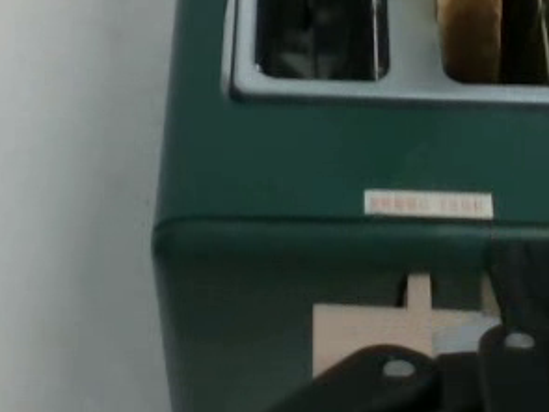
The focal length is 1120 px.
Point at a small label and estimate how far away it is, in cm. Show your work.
Location: (382, 204)
Edge pixels: (365, 203), (491, 207)
Size in the image = sqrt((491 - 365)**2 + (207 - 203)**2) = 126 px
Physical size ~ 3.0 cm
Distance from the camera = focal length * physical size / size in the image = 1120 * 3.0 / 126 = 26.7 cm
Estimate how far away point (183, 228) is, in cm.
26.5
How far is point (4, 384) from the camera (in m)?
0.402
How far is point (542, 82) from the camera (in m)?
0.319
